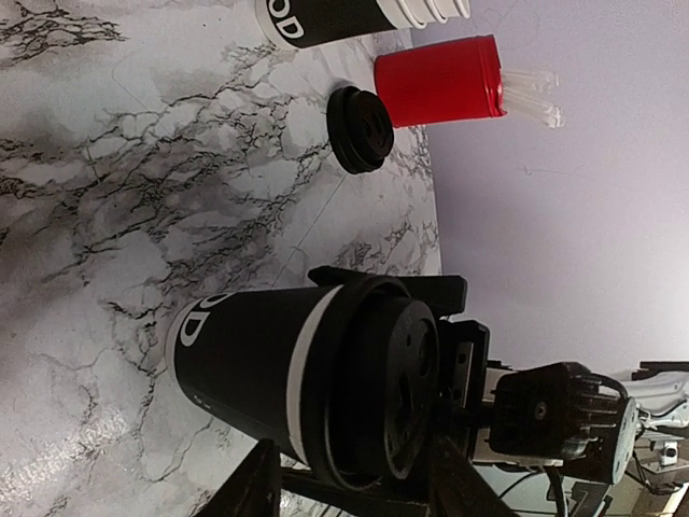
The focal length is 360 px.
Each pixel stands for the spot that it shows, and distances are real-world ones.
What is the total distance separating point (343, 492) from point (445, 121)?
42.8cm

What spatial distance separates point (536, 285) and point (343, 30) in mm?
620

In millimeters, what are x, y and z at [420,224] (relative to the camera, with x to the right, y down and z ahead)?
(108, -64, 556)

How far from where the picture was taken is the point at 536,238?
64.4 cm

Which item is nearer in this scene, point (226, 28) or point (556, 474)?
point (556, 474)

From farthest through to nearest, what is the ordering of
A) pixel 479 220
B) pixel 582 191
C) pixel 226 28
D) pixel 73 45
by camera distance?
pixel 479 220 → pixel 582 191 → pixel 226 28 → pixel 73 45

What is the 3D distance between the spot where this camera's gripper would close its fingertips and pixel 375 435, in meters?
0.016

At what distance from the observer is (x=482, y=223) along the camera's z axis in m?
0.686

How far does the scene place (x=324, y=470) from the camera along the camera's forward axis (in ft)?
0.356

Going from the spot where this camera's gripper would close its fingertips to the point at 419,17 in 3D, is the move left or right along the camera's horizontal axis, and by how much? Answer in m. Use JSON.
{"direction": "right", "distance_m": 0.045}

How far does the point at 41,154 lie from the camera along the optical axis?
0.109m

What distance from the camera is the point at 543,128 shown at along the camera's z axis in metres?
0.582

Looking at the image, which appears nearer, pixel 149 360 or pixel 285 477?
pixel 285 477

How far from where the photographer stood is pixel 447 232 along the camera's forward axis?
723 mm

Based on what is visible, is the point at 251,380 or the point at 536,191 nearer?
the point at 251,380

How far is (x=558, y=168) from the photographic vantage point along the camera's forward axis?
589 millimetres

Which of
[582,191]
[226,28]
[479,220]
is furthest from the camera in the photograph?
[479,220]

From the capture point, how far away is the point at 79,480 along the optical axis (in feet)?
0.375

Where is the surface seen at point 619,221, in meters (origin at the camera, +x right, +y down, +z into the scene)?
(0.508, -0.084, 0.556)

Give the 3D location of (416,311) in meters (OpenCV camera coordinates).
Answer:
(0.024, 0.017, 0.131)

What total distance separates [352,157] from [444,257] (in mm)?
463

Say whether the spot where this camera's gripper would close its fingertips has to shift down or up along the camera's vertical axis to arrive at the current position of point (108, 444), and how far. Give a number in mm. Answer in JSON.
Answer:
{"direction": "down", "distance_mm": 32}

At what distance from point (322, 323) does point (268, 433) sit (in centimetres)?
4.8

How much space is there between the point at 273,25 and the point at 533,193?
0.570 m

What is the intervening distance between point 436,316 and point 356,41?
0.345m

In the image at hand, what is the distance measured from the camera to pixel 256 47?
0.742 feet

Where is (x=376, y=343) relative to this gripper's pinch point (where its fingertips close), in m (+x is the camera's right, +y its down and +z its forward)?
(0.007, -0.029, 0.021)
